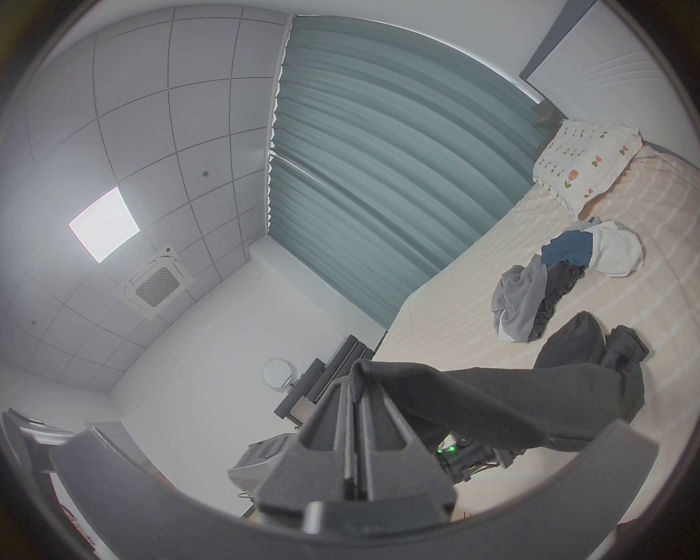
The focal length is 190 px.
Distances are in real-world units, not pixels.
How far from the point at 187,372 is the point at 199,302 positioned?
1193 millimetres

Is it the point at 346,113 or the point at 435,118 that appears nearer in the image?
the point at 435,118

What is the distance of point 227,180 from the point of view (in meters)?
1.891

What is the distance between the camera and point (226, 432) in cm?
204.6

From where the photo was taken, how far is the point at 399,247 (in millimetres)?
2050

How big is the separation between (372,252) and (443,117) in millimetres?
1608

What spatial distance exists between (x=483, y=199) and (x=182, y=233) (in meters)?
3.147

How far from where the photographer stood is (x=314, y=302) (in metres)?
3.097

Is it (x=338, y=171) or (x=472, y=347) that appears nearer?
(x=472, y=347)

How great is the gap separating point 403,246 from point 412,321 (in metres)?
0.936

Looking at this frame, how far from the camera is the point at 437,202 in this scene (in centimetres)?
150.4

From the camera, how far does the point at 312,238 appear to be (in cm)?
277.4

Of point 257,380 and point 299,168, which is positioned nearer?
point 299,168

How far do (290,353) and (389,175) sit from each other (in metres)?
2.860

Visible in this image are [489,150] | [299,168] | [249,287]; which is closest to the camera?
[489,150]

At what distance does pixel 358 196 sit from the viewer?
1.916 meters

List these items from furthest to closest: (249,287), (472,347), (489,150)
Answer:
(249,287)
(489,150)
(472,347)

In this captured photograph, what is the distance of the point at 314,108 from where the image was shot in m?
1.461

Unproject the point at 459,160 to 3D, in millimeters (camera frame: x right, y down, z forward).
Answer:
(856, -927, 1183)

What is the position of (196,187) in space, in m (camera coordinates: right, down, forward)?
(-1.671, -1.016, 1.579)

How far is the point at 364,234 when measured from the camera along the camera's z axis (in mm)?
2198

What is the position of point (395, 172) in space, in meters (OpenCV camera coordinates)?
(0.418, -0.968, 1.541)

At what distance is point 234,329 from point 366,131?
3.277 meters
